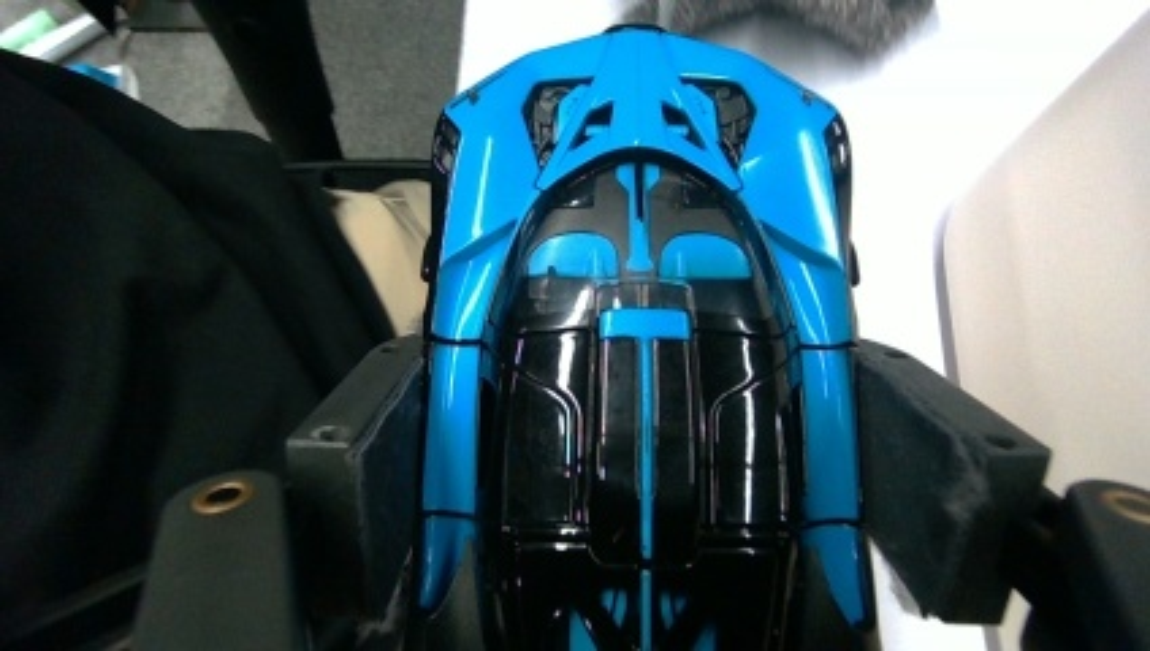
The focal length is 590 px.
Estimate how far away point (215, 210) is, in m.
0.30
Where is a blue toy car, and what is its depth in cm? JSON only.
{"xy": [641, 443], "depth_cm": 7.6}
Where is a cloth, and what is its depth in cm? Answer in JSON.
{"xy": [193, 316], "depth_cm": 24.8}
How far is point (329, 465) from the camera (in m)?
0.06
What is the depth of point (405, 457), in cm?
7.6
